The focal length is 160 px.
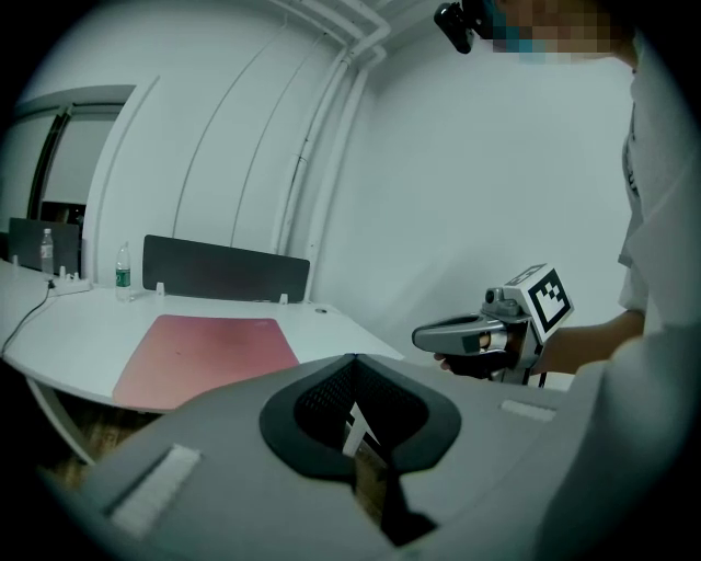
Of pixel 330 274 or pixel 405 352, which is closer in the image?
pixel 405 352

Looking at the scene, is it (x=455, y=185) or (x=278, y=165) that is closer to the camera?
(x=455, y=185)

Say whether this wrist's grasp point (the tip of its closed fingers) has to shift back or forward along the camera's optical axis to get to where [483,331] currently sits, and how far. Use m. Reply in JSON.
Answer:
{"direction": "forward", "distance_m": 0.039}

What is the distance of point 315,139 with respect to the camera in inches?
32.38

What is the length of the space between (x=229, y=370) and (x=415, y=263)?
743 mm

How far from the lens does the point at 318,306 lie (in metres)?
0.952

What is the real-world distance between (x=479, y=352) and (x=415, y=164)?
0.896m

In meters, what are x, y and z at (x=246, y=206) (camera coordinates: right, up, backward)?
(-0.542, 0.366, -0.727)

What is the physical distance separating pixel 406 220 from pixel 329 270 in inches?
22.70

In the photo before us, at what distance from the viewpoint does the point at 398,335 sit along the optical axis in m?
0.712

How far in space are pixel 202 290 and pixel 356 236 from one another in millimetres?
854

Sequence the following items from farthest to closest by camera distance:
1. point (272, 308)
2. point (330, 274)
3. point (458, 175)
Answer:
point (330, 274)
point (272, 308)
point (458, 175)

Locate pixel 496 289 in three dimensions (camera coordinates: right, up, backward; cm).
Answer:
(19.2, -1.6, -18.0)

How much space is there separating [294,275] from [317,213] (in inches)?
14.83

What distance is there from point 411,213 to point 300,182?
23.76 inches

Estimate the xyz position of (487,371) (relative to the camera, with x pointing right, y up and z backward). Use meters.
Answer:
(0.180, -0.126, -0.166)

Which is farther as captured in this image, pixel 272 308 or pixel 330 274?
pixel 330 274

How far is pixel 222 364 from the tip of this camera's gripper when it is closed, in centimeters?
42.1

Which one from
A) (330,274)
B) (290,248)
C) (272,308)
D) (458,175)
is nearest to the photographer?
(458,175)

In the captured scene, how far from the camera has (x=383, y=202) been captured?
850mm

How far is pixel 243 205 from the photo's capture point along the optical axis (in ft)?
2.346

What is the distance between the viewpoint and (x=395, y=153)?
816mm

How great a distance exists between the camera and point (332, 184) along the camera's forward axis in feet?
2.968

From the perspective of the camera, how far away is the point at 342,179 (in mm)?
992

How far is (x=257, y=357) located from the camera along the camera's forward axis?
393 millimetres

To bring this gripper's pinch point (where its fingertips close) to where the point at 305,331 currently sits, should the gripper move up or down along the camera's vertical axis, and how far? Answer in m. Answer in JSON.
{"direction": "down", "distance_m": 0.158}

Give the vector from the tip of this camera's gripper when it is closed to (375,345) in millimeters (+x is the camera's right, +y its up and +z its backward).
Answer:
(83, -220, -522)
